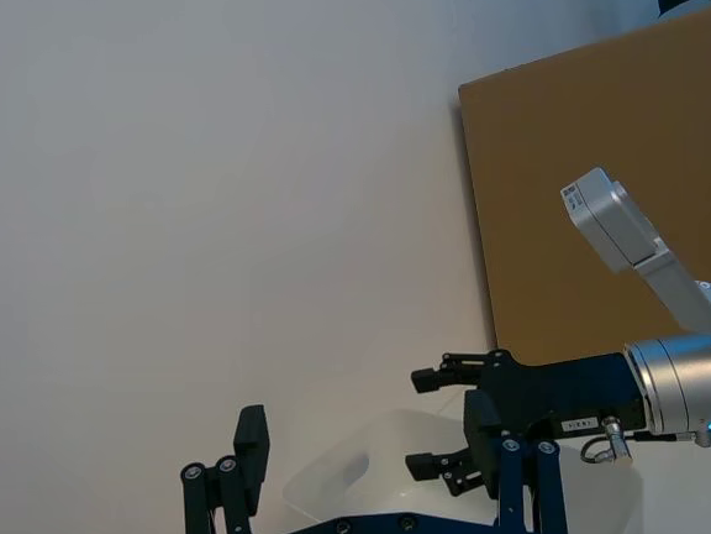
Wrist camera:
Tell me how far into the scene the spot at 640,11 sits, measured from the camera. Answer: Depth: 156.7 cm.
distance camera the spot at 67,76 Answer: Approximately 40.3 cm.
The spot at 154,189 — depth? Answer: 45.9 cm.
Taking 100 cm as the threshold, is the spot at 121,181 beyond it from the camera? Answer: no
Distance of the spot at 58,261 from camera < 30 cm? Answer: no
